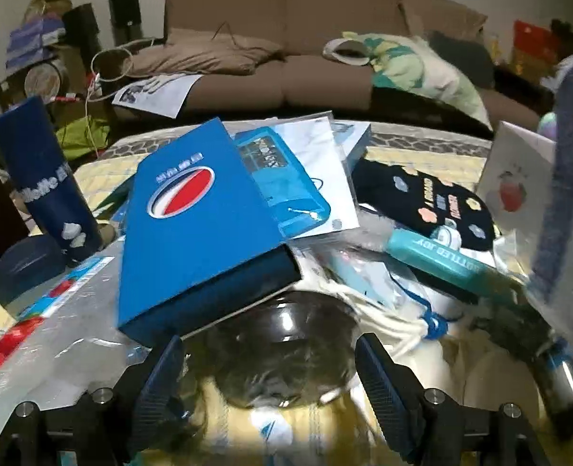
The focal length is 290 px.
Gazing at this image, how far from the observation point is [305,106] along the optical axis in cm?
89.0

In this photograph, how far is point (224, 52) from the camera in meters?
0.836

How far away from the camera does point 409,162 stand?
384mm

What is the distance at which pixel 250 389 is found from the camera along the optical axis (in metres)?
0.128

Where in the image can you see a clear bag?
(47, 335)

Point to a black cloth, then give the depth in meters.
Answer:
[423,201], 0.283 meters

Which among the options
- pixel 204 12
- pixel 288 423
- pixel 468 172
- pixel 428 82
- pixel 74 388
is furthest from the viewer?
pixel 204 12

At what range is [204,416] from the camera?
0.142 m

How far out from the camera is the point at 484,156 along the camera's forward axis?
44.2 centimetres

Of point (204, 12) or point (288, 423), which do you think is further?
point (204, 12)

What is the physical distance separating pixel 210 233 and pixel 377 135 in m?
0.420

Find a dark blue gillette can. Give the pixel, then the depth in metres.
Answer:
(47, 177), 0.155 metres

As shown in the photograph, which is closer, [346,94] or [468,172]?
[468,172]

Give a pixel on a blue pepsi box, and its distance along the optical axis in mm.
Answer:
(195,234), 119 mm

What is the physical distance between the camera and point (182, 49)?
2.821 feet

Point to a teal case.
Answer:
(446,258)

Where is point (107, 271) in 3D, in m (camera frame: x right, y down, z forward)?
(-0.090, 0.018, 0.128)

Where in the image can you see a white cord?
(394,330)

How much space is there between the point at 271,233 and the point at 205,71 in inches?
37.56

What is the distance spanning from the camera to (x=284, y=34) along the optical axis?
117.9 cm

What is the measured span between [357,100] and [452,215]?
71.9 centimetres

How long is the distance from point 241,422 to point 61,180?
8.14 inches

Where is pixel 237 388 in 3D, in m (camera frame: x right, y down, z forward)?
(-0.024, 0.076, 0.129)
